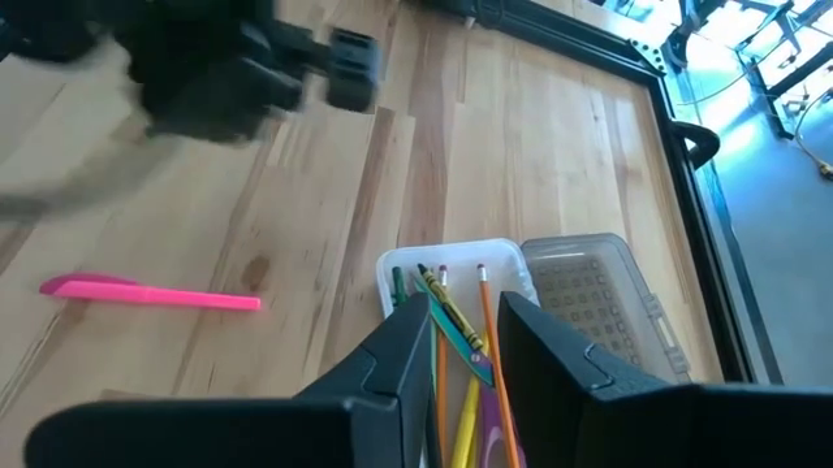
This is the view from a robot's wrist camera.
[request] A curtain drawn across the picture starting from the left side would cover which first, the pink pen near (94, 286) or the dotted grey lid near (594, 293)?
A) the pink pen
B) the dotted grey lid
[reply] A)
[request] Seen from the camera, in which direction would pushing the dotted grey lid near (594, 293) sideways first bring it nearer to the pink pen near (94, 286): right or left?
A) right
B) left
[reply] B)
